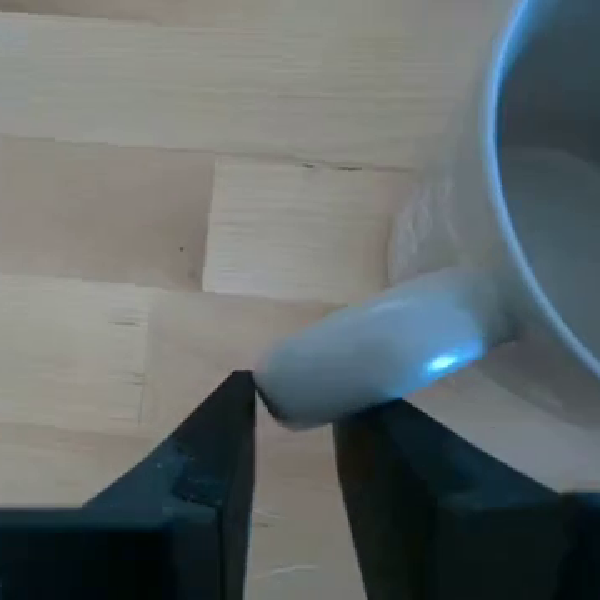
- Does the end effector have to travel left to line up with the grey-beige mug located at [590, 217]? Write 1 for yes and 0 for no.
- 0
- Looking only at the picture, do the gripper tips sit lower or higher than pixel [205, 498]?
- The gripper tips are higher in the picture.
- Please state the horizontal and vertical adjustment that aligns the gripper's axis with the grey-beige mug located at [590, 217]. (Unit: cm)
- Go 10.1 centimetres right and 2.1 centimetres up.
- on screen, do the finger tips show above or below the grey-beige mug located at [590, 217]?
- In the image, the finger tips are below the grey-beige mug located at [590, 217].
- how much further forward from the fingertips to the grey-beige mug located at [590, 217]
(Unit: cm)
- 7.5 centimetres ahead.
